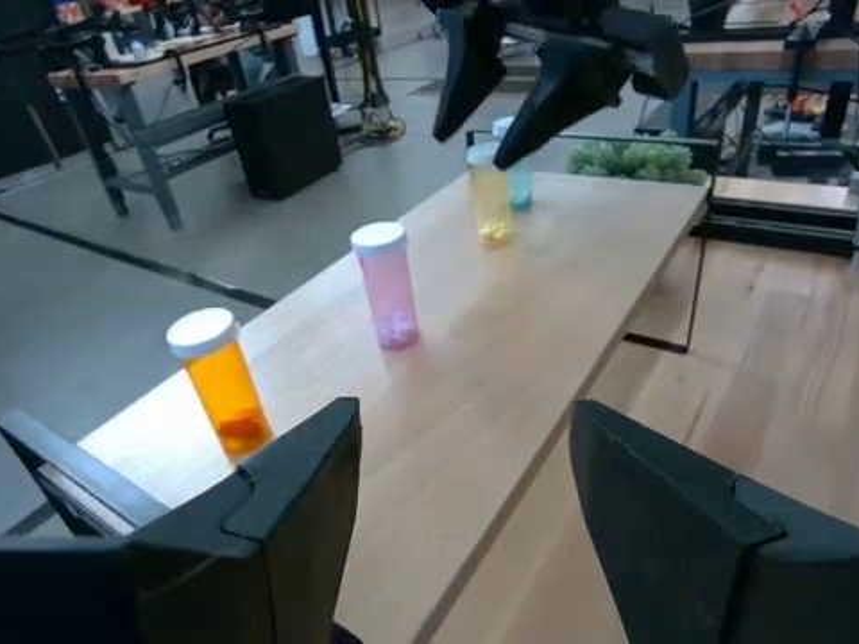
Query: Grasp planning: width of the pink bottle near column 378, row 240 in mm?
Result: ~23 mm
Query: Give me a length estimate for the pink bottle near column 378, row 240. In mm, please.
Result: ~65 mm
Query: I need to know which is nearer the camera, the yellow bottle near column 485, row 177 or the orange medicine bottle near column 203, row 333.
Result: the orange medicine bottle
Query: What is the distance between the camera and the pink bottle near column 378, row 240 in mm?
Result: ~271 mm
